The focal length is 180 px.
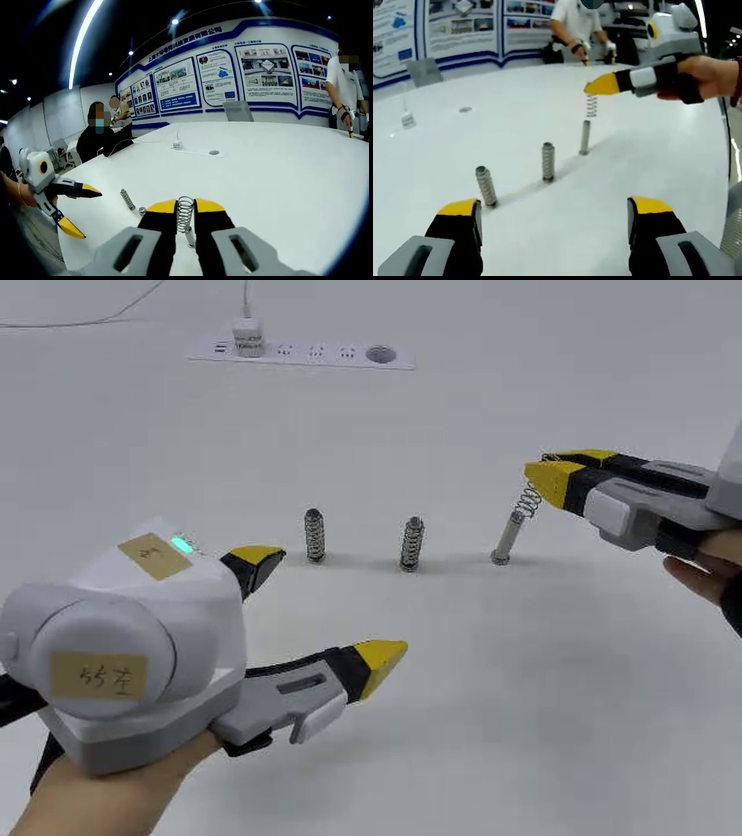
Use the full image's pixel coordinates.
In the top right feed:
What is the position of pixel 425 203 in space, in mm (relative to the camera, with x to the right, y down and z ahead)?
(-171, 94, 172)

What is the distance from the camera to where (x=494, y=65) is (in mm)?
2094

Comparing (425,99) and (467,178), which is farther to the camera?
(425,99)

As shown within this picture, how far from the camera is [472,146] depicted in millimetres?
296

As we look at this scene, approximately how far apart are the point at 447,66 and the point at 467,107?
69.82 inches

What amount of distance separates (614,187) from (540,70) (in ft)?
3.099

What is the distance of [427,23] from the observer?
1.218 metres

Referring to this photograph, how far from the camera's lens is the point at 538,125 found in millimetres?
376

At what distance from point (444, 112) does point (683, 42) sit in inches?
22.19

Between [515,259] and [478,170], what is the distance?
97mm

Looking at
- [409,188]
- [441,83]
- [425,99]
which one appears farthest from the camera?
[441,83]

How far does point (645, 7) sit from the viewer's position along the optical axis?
2.598 m

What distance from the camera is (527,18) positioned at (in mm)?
2037

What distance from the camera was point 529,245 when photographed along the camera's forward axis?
0.151 m

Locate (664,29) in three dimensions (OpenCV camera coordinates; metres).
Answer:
(0.142, -0.135, 0.163)

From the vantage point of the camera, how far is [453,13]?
54.08 inches

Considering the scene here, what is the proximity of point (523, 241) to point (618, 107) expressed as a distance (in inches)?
17.41

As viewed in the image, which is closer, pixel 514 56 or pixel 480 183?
pixel 480 183

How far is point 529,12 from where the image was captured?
2.001 metres

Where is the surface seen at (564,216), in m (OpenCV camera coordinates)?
(0.009, 0.090, 0.186)

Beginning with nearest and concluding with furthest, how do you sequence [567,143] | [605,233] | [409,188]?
[605,233] → [409,188] → [567,143]

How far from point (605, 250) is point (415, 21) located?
2.310 m

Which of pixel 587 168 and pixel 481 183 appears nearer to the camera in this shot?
pixel 481 183
